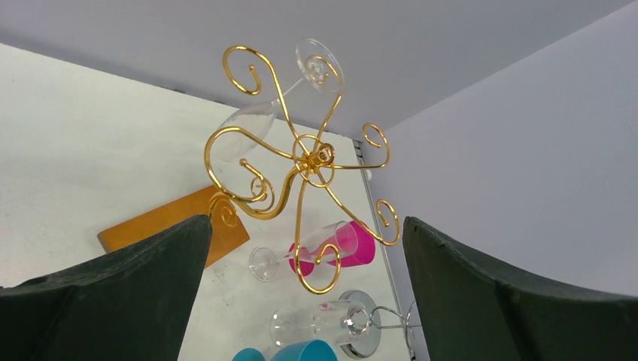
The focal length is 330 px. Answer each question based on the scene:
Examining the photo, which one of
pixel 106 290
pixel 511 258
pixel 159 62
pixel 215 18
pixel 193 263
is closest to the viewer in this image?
pixel 106 290

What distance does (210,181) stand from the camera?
60.6 cm

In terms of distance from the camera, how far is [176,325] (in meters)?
0.115

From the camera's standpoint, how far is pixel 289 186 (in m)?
0.359

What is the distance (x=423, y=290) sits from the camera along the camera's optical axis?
11.9 cm

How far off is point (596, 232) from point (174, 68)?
2.998 feet

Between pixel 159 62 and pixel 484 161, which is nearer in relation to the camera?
pixel 159 62

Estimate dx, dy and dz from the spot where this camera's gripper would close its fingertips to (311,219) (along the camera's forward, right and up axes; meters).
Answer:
(0.621, -0.008, -0.065)

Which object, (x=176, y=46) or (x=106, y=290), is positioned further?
(x=176, y=46)

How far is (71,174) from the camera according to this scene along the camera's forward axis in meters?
0.450

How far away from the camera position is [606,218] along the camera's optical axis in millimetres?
676

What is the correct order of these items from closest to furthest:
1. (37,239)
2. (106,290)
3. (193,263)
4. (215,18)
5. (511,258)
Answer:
(106,290), (193,263), (37,239), (215,18), (511,258)

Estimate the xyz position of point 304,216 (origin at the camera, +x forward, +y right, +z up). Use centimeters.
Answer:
(75.3, -3.0, -7.3)

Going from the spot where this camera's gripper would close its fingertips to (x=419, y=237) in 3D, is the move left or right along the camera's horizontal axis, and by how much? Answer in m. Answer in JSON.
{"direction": "right", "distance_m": 0.044}

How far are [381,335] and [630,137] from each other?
2.268 feet

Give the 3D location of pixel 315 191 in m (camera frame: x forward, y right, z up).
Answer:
(0.815, -0.004, -0.017)

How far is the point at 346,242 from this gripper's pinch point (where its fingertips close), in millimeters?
444

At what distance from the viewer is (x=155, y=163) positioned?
1.779 ft

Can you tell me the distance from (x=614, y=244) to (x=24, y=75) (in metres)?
1.083

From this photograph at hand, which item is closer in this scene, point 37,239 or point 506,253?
point 37,239

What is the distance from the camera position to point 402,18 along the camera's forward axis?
58.0cm

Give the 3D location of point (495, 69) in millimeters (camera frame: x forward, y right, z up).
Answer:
(812, 449, 290)

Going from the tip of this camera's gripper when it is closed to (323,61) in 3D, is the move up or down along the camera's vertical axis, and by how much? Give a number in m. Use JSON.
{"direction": "up", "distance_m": 0.157}

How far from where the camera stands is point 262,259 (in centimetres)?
63.0

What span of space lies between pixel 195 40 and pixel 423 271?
55.2 cm

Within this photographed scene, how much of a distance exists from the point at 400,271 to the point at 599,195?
50.6cm

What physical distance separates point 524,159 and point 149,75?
2.757ft
